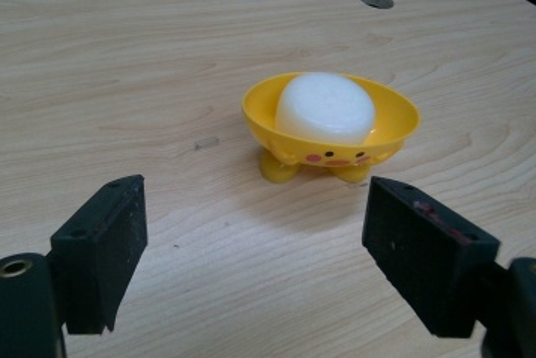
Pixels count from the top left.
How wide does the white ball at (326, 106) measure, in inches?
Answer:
2.5 in.
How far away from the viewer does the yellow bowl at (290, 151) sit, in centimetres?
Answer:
21.5 cm.
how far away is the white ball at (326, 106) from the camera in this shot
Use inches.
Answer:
8.4 in.
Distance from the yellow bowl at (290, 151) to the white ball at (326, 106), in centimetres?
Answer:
3.8 cm.
